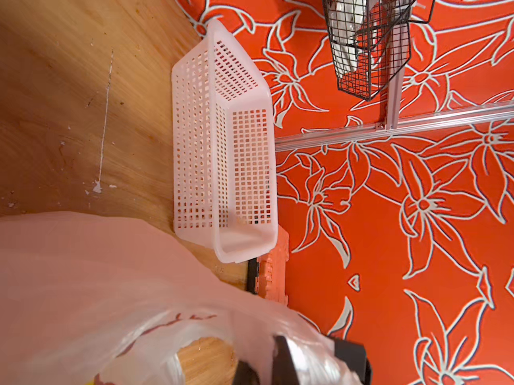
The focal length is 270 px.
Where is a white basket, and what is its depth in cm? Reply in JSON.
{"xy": [226, 192], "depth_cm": 59.8}
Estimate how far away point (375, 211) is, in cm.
79.3
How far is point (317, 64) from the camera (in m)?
0.643
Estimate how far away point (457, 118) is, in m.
0.775
